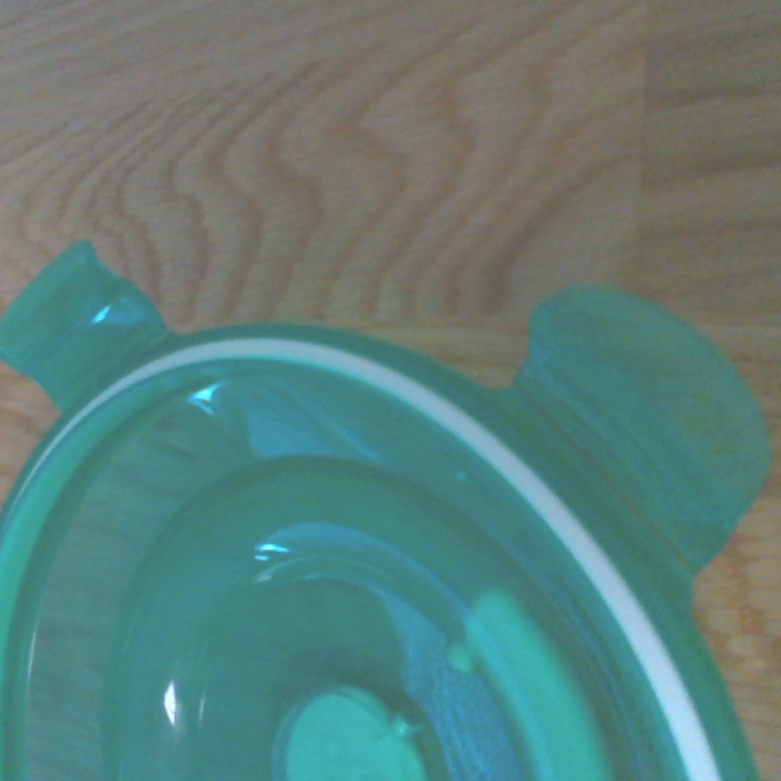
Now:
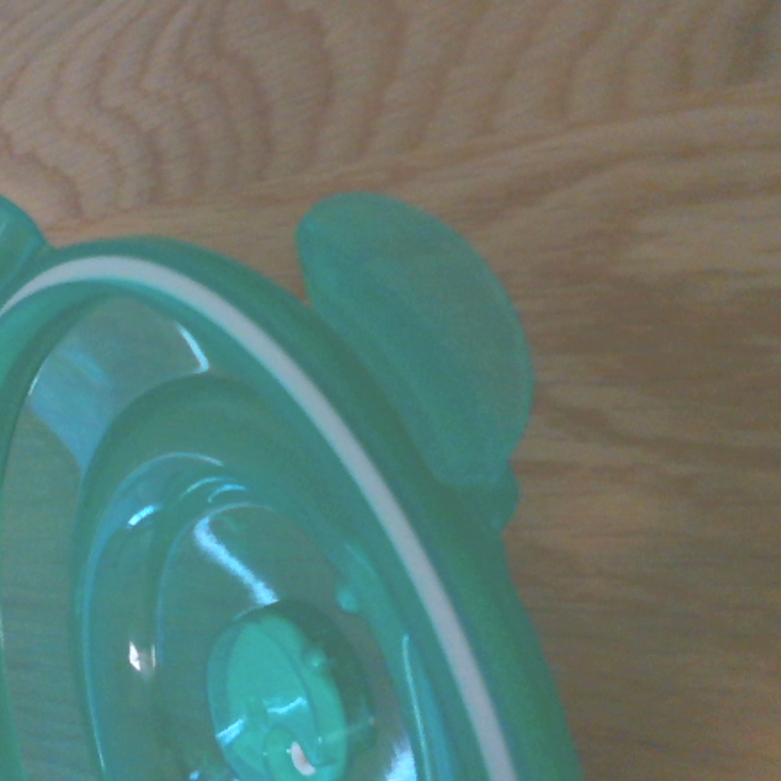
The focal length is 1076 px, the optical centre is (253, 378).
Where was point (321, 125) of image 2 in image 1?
[199, 288]
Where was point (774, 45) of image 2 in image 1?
[513, 290]
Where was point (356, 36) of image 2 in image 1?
[227, 222]
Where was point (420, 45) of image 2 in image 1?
[274, 239]
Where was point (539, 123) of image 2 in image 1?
[356, 317]
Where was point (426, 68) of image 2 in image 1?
[277, 258]
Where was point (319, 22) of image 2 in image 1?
[199, 205]
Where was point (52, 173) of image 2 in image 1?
out of view
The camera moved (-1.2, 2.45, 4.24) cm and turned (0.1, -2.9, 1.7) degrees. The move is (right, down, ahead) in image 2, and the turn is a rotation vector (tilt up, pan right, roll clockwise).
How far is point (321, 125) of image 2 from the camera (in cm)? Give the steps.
Match in image 1: (199, 288)
Lens distortion: small
Corrected for the turn = (199, 288) rotated by (-0.1, 2.9, -1.7) degrees = (251, 291)
Disparity in y = 291 − 125 = 166 px
Pixels from centre = 291 − 378 = -87 px
Depth = (focal length × move down − pixels from centre × move ahead) / disparity = (1076 × 2.45 − (-87) × 4.24) / 166 = (2636.2 − (-368.88)) / 166 = 3005.08 / 166 = 18.1 cm
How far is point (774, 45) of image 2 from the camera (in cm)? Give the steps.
Match in image 1: (513, 290)
Lens distortion: small
Corrected for the turn = (513, 290) rotated by (-0.1, 2.9, -1.7) degrees = (569, 282)
Disparity in y = 282 − 45 = 237 px
Pixels from centre = 282 − 378 = -96 px
Depth = (focal length × move down − pixels from centre × move ahead) / disparity = (1076 × 2.45 − (-96) × 4.24) / 237 = (2636.2 − (-407.04)) / 237 = 3043.24 / 237 = 12.8 cm
